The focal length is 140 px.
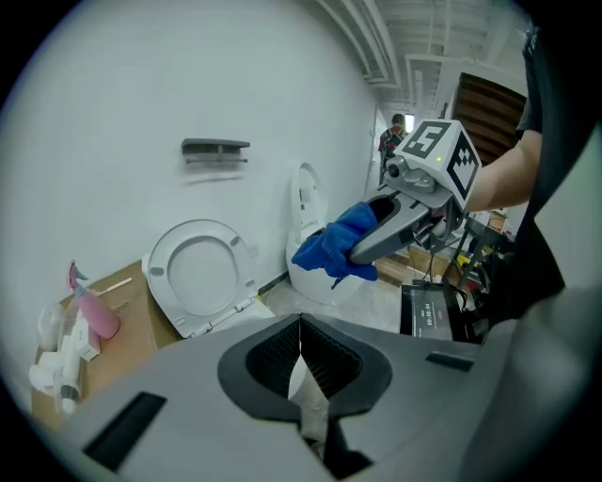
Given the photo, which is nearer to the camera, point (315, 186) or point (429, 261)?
point (315, 186)

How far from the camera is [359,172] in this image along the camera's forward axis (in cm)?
214.3

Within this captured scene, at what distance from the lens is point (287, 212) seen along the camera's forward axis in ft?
3.597

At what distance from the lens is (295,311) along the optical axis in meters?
1.064

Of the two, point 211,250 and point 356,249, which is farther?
point 211,250

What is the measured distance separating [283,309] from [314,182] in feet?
3.496

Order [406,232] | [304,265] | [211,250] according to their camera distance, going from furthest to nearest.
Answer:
[211,250], [304,265], [406,232]

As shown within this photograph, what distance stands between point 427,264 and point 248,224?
81.87 inches

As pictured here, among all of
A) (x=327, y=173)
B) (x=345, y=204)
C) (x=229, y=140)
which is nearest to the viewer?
(x=229, y=140)

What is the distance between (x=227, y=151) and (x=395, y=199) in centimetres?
76.2

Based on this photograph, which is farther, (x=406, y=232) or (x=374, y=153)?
(x=374, y=153)

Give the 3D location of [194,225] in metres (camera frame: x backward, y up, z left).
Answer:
(-0.382, 0.053, 0.329)

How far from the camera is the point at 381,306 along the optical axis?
110.7 cm

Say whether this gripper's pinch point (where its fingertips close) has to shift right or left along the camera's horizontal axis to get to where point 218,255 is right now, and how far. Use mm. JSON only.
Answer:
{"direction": "left", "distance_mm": 301}

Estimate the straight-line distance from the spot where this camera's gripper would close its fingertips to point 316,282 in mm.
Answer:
973

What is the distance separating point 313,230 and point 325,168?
68.6cm

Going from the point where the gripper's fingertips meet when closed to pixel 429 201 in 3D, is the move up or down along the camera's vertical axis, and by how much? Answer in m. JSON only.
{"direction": "up", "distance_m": 0.094}

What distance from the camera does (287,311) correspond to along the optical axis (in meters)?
1.060

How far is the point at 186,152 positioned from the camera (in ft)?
1.478

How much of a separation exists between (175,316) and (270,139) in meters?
1.000

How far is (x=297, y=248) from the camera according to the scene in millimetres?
1021

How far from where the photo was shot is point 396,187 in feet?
0.507

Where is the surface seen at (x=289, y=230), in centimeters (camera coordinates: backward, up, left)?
(-118.2, 10.3, 9.2)

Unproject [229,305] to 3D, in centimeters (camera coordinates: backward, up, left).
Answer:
(-54.5, -27.0, 30.0)

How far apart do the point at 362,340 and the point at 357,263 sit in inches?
4.19

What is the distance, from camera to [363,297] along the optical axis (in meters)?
1.197

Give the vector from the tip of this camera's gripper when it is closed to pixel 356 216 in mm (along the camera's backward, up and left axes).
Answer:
(-51, 85, -60)
